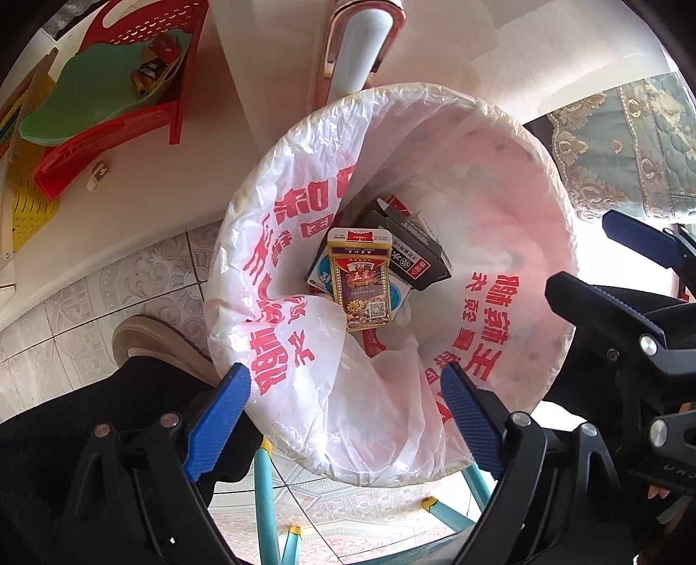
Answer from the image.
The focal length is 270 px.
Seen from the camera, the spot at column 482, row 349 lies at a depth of 240 millimeters.
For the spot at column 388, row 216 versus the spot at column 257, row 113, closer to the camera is the spot at column 257, row 113.
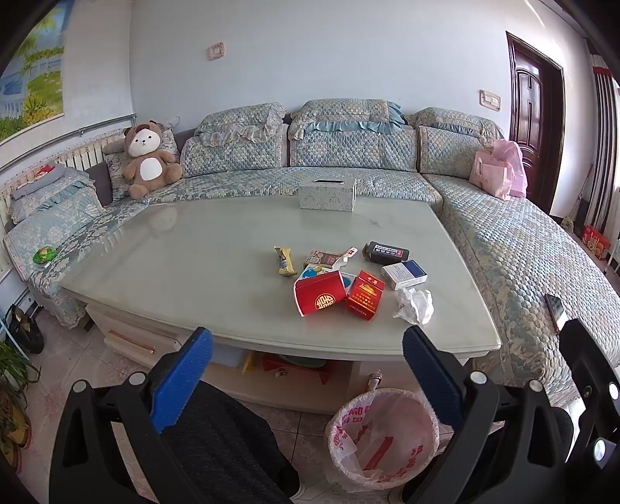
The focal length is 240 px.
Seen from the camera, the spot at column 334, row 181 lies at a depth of 809 millimeters.
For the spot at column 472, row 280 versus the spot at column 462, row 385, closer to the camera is the spot at column 462, row 385.
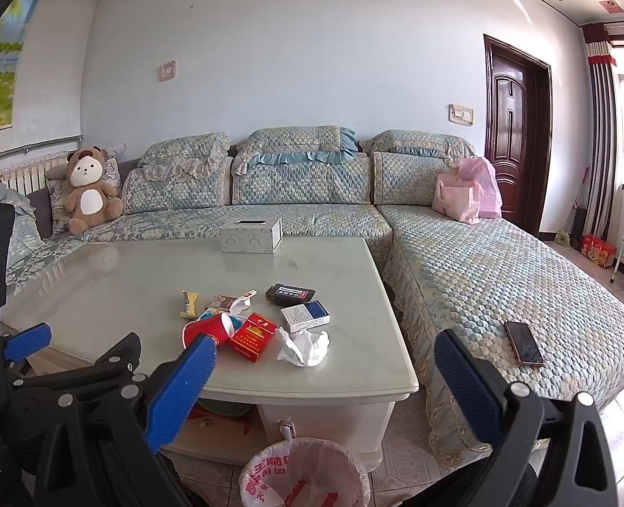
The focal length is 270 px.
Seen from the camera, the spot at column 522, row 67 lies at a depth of 1699 millimeters.
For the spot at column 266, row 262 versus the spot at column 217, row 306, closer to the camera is the spot at column 217, row 306.
